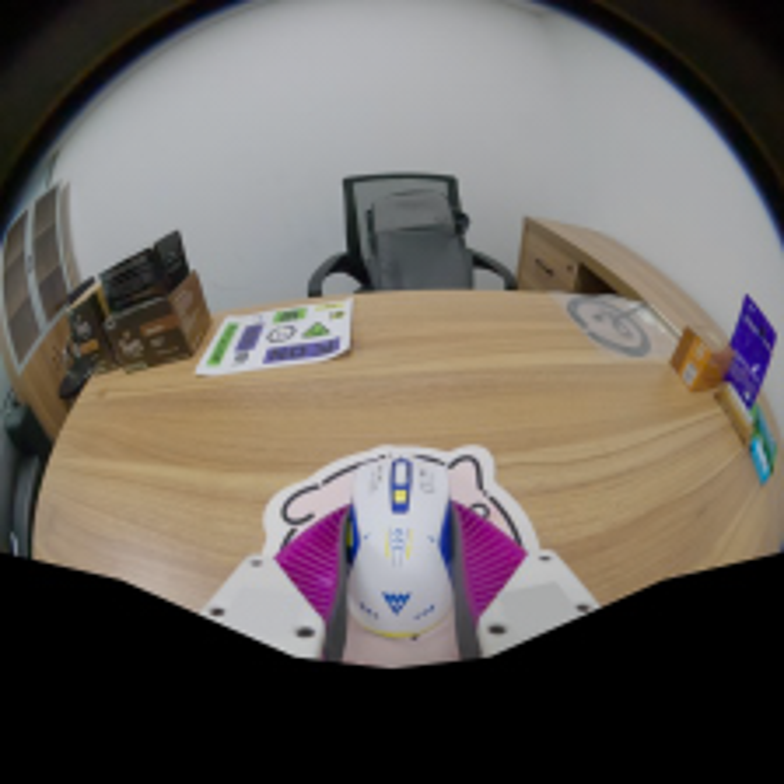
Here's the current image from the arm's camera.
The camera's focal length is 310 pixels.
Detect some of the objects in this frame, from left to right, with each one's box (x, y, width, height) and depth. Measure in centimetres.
brown cardboard box: [105, 270, 105, 101], 31.9 cm
white sticker sheet: [196, 298, 158, 76], 37.3 cm
white cartoon mouse pad: [203, 444, 395, 224], 6.7 cm
black office chair: [308, 175, 210, 123], 93.0 cm
wooden drawer cabinet: [518, 231, 63, 59], 94.7 cm

